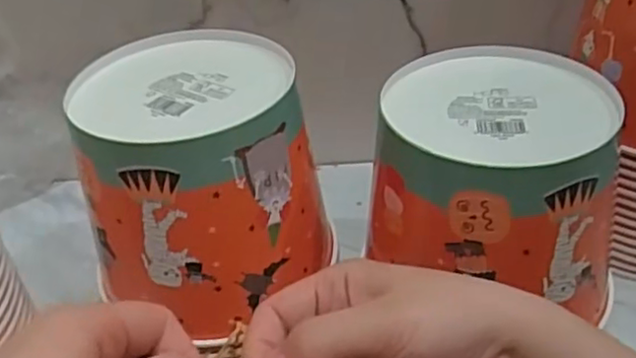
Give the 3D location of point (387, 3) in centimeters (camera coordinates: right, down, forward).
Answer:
(5.5, -13.9, 52.8)

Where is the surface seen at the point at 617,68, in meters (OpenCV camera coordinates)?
(0.188, -0.069, 0.416)

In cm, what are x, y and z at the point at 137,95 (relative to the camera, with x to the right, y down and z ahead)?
(-10.5, -4.9, 38.9)

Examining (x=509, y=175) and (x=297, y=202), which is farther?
(x=297, y=202)

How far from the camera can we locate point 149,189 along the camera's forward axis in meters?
0.346

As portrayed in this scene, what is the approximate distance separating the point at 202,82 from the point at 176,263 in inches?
4.29

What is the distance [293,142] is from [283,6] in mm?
188

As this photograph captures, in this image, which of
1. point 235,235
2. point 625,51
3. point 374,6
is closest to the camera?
point 235,235

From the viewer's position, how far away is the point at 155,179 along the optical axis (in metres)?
0.343

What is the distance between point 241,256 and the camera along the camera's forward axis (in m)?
0.375

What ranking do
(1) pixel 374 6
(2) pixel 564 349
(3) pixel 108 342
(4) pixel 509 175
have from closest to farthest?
(3) pixel 108 342 < (2) pixel 564 349 < (4) pixel 509 175 < (1) pixel 374 6

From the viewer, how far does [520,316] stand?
286mm

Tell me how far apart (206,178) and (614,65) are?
0.264 m

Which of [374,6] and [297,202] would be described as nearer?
[297,202]

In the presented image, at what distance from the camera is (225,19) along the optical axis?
535mm

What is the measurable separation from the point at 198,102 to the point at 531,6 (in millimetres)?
300

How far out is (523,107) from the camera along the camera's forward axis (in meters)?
0.380

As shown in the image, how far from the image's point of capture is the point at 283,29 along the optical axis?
0.537 metres

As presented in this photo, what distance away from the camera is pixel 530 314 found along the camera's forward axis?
0.288 meters

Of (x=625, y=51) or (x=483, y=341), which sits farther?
(x=625, y=51)

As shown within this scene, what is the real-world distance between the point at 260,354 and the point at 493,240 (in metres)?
0.134

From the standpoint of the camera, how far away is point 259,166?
0.358 metres

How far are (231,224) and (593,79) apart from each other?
223 millimetres
